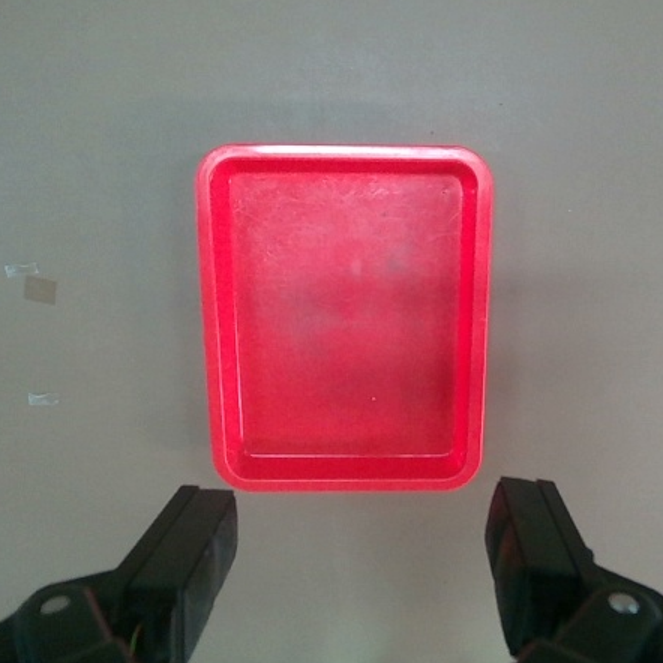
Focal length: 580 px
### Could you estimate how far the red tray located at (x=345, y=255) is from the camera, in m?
0.556 meters

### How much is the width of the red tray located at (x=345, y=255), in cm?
26.3 centimeters

